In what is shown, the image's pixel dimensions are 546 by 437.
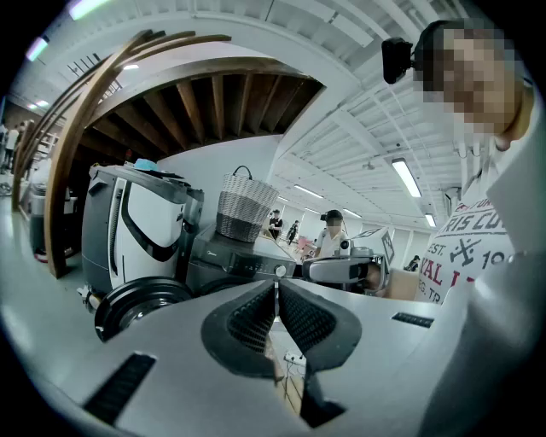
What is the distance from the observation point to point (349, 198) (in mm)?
4096

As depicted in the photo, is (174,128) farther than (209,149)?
No

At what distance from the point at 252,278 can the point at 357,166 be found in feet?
9.20

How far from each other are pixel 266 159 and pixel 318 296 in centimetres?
219.5

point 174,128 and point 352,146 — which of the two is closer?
point 174,128

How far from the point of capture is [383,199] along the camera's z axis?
3.07 metres

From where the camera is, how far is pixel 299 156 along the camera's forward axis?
2808 mm

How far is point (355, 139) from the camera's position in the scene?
1.61 meters

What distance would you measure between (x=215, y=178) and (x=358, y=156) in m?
2.47

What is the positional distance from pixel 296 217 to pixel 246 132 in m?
4.84

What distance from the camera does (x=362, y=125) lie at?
1287 millimetres

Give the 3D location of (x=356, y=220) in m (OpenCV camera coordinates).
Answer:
(4.188, 0.169, 5.843)

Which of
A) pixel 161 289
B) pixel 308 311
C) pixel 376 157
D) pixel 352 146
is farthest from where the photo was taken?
pixel 352 146

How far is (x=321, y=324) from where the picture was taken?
0.172 ft

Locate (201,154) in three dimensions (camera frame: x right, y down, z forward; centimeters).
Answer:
(-104.1, -92.6, 163.3)

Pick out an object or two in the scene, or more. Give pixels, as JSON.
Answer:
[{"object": "door", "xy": [137, 303]}]

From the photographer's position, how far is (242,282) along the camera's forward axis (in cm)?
63.1

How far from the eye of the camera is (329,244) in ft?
4.67
